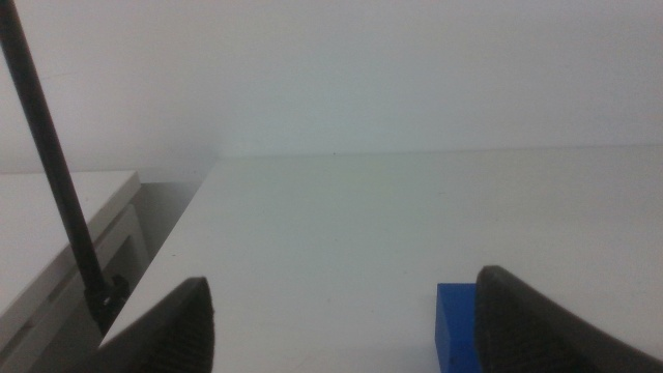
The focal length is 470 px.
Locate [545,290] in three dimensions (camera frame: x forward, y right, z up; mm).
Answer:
(373, 165, -81)

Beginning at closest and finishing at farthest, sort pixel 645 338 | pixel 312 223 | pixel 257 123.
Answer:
pixel 645 338 → pixel 312 223 → pixel 257 123

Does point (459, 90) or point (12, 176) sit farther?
point (12, 176)

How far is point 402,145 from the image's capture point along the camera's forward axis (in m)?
0.63

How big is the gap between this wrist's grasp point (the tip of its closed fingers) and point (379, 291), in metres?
0.27

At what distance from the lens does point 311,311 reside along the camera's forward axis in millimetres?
367

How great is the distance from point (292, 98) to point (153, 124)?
0.641ft

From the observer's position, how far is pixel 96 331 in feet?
1.70

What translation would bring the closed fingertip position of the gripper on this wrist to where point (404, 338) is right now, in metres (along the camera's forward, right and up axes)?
(0.217, 0.045, -0.078)

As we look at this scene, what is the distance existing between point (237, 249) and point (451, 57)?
0.34 meters

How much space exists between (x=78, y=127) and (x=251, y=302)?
42.9 cm

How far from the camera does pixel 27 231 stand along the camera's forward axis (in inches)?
19.89

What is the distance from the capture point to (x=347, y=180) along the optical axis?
0.57 metres

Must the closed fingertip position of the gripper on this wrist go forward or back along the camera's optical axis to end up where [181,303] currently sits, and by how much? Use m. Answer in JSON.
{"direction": "back", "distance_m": 0.020}

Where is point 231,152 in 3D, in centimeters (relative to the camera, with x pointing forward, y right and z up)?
(65.3, -14.6, 5.0)

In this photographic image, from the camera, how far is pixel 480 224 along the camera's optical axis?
0.47 metres

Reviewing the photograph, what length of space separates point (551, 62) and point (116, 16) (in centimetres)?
53.3

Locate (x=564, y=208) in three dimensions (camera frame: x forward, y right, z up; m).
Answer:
(0.485, 0.234, -0.020)

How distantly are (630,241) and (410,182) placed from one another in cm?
22.9

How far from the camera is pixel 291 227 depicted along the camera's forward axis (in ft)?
1.58

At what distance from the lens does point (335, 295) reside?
1.252 ft

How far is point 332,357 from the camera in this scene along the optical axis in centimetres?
32.4

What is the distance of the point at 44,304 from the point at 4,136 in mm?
338

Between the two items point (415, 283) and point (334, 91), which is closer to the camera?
point (415, 283)

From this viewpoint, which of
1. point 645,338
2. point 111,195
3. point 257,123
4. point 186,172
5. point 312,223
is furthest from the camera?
point 186,172

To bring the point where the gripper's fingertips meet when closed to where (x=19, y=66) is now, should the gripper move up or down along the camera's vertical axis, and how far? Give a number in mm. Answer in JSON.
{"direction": "up", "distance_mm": 127}

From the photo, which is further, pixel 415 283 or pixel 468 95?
pixel 468 95
